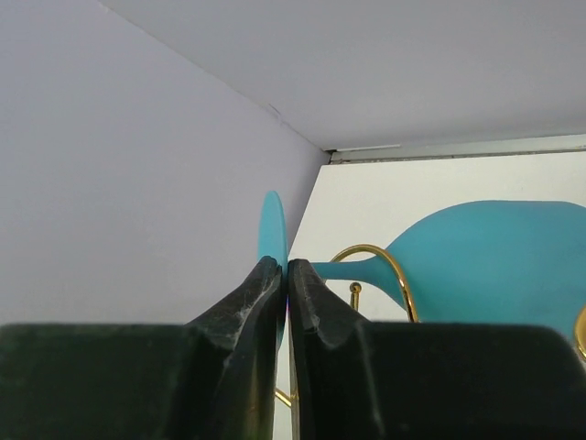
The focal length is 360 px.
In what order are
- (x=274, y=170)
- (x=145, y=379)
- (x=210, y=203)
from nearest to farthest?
(x=145, y=379) < (x=210, y=203) < (x=274, y=170)

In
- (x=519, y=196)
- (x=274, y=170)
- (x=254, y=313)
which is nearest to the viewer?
(x=254, y=313)

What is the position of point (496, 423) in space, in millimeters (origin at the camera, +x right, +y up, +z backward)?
(16, -16, -28)

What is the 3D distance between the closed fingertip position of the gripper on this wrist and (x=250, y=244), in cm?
62.1

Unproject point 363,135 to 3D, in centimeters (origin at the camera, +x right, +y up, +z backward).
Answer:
(14.2, 16.1, -70.4)

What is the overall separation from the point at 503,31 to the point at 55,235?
646mm

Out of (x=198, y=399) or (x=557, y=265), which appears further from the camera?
(x=557, y=265)

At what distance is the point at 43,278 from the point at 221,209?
31.4 centimetres

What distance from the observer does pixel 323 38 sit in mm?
465

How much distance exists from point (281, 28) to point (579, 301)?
0.451 m

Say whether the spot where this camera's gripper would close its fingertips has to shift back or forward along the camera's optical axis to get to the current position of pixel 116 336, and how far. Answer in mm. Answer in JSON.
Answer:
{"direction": "back", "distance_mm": 117}

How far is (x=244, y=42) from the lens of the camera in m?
0.535

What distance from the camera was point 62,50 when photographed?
1.736 feet

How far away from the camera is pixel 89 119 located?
0.561 meters

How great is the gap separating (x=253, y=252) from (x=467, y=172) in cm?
43.9

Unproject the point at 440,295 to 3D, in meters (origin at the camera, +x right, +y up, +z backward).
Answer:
(0.070, -0.036, -0.166)

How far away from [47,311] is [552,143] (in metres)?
0.775

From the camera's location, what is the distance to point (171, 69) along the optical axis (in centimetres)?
62.7

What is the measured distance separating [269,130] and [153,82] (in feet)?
0.811

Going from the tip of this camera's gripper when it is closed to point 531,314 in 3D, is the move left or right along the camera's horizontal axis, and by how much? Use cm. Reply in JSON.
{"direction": "right", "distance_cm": 11.1}

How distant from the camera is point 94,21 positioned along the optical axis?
54.8 centimetres

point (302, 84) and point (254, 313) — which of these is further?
point (302, 84)

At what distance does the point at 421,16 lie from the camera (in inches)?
14.84

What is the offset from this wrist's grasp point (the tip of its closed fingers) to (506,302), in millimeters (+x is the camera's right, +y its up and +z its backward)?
(100, -20, -12)

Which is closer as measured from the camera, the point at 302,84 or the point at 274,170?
the point at 302,84

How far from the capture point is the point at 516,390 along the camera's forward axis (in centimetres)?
3.0

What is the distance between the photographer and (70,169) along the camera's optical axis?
55.3cm
